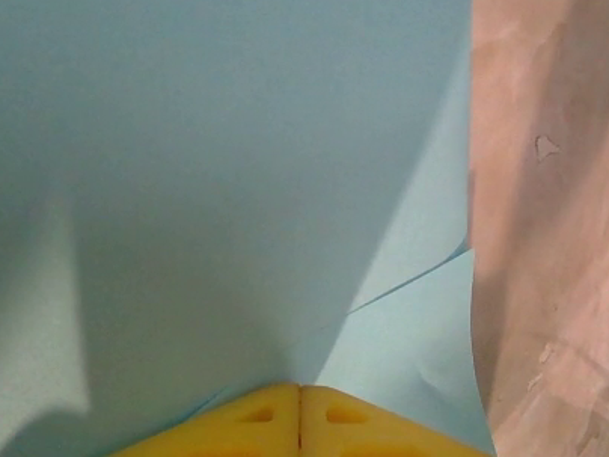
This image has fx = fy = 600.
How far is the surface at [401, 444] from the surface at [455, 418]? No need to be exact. 8 cm
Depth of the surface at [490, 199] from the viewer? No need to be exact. 14 cm
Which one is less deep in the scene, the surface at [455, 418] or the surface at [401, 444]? the surface at [401, 444]
